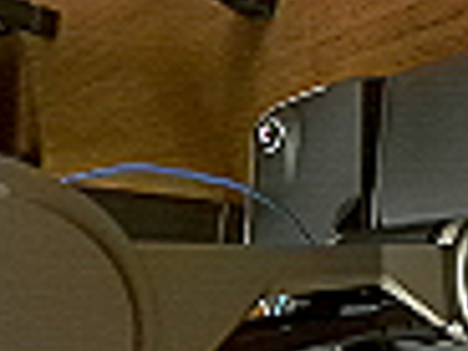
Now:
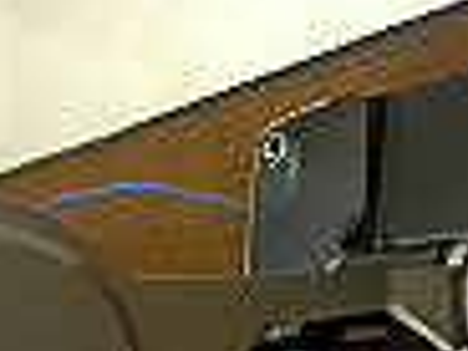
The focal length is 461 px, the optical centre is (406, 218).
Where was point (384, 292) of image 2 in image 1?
[376, 266]
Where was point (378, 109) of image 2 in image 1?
[374, 93]
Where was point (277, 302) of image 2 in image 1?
[271, 272]
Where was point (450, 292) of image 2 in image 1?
[441, 267]
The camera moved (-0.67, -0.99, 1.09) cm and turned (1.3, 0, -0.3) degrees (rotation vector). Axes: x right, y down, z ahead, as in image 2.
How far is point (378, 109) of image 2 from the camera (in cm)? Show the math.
In image 1: (374, 93)
Lens distortion: small
With the camera's turn undone = (374, 93) rotated by (-1.3, 0, 0.3) degrees = (375, 104)
Disparity in y = 104 − 109 = -5 px, too small to triangulate
Depth ≈ 65.0 cm
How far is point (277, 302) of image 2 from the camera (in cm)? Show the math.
In image 1: (271, 272)
Lens distortion: small
With the camera's turn undone = (271, 272) rotated by (-1.3, 0, 0.3) degrees = (270, 282)
Disparity in y = 282 − 302 = -20 px
Pixels from centre = 282 − 218 = 64 px
Depth = (focal length × move down − pixels from centre × move ahead) ÷ disparity = (461 × (-0.99) − 64 × 1.09) ÷ (-20) = (-456.39 − 69.76) ÷ (-20) = -526.15 ÷ (-20) = 26.3 cm
